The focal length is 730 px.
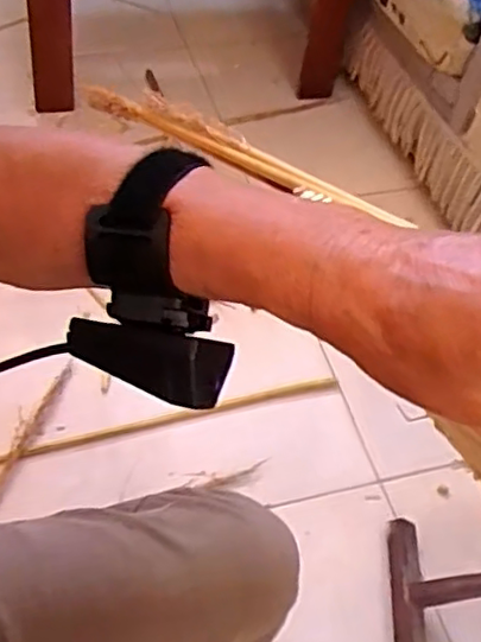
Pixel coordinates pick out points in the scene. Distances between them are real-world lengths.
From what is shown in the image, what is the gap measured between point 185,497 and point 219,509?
0.03 meters

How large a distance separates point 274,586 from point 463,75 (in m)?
0.85

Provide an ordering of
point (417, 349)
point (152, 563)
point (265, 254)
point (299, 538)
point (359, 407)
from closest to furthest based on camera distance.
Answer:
point (417, 349) < point (265, 254) < point (152, 563) < point (299, 538) < point (359, 407)

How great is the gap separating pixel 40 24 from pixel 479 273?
1.07 meters

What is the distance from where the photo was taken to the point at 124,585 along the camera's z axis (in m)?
0.49

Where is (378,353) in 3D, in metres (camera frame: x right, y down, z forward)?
(0.043, 0.009, 0.238)

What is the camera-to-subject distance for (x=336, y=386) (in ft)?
3.46

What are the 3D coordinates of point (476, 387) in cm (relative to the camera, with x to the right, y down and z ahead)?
(6.8, 1.8, 22.1)

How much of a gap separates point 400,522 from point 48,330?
1.705ft

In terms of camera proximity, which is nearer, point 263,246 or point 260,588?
point 263,246

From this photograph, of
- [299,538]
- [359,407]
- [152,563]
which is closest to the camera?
[152,563]

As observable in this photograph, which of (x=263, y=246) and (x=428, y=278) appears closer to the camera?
(x=428, y=278)

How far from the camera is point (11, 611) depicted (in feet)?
1.57

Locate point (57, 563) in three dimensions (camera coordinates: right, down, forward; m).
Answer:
(-0.121, 0.157, 0.493)

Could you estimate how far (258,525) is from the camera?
1.754 feet

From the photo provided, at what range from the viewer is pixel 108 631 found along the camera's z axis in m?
0.48

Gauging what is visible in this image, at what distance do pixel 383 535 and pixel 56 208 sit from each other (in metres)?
0.76

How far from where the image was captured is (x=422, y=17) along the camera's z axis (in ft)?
3.58

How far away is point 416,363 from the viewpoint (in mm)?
230

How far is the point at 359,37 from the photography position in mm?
1309

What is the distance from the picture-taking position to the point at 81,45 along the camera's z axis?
1626mm

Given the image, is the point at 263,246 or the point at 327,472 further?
the point at 327,472

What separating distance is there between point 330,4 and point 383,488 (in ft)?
2.77
